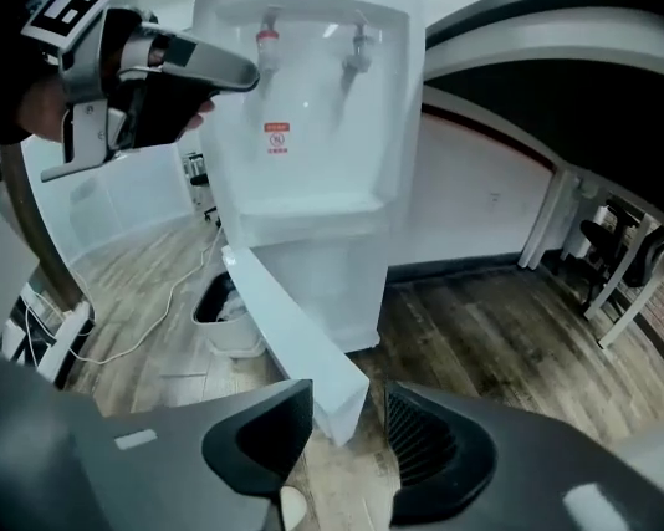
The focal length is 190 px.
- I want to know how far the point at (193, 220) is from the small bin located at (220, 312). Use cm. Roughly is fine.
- 174cm
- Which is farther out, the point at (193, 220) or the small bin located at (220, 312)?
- the point at (193, 220)
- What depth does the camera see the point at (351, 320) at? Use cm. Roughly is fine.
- 52cm
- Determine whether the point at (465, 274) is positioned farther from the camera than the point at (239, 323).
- yes
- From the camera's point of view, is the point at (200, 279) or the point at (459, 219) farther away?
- the point at (200, 279)
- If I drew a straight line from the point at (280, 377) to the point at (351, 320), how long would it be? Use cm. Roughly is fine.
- 27cm
